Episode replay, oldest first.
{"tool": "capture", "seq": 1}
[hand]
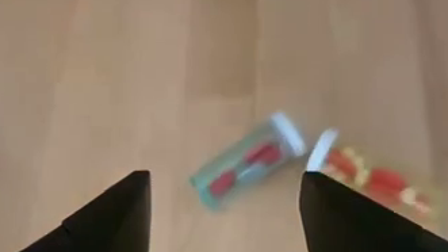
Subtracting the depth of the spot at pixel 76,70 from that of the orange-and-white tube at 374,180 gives -62 mm.
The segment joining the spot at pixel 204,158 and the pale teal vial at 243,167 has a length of 23 mm.
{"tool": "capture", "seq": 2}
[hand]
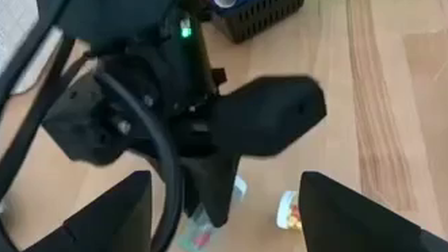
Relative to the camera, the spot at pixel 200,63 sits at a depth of 234 mm.
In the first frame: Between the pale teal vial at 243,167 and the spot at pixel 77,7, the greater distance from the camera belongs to the spot at pixel 77,7.
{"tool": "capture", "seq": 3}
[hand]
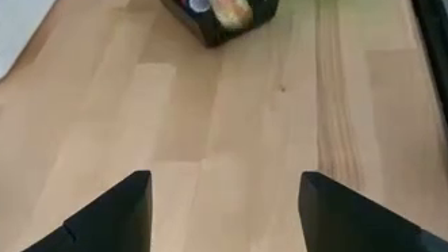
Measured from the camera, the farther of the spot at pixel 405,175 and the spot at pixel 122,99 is the spot at pixel 122,99.
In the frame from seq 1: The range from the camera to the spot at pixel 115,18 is 306 mm.
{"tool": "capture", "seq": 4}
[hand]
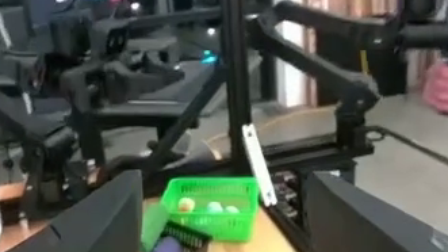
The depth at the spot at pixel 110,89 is 586 mm.
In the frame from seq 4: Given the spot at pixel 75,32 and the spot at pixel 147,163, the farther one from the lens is the spot at pixel 147,163.
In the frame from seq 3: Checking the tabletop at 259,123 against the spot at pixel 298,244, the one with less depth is the spot at pixel 298,244.
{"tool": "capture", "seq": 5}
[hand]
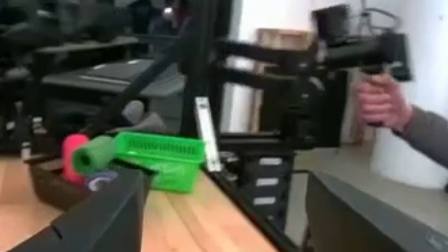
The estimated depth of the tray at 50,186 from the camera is 545 mm.
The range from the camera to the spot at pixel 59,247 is 65 mm.
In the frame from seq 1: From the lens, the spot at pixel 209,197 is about 246 mm away.
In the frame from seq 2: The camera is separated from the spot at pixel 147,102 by 215 mm.
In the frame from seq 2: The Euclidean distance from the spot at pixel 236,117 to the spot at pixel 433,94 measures 219 mm.
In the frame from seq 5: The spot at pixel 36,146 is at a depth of 697 mm.
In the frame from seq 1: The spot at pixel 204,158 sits 254 mm from the camera.
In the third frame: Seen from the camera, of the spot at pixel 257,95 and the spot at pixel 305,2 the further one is the spot at pixel 305,2.
